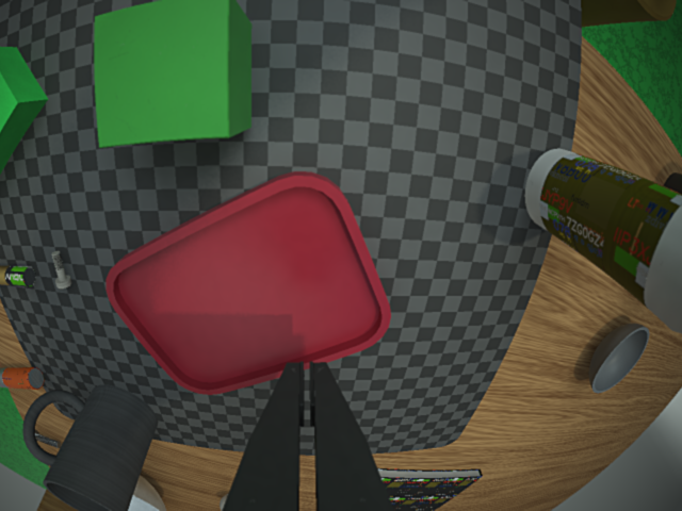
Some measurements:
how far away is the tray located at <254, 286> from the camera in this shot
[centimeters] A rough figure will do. 18 centimeters
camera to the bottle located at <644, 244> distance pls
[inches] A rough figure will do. 4 inches
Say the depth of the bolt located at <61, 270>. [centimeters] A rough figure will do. 15 centimeters
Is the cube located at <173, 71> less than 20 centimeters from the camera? yes
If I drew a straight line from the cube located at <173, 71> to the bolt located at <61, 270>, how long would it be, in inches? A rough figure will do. 6 inches
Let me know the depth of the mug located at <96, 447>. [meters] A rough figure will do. 0.16 meters
